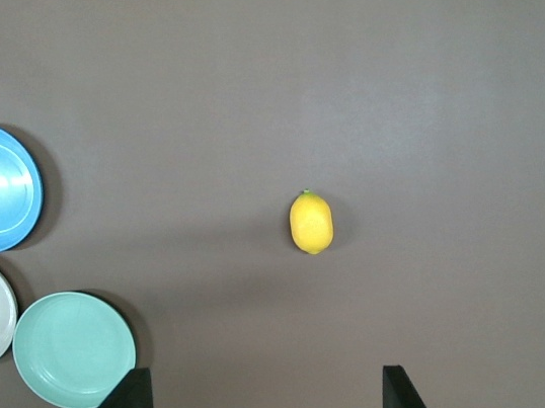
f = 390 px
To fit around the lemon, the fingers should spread 2.3in.
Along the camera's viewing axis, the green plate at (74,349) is 25.1in out.
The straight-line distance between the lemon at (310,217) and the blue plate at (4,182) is 18.6in.
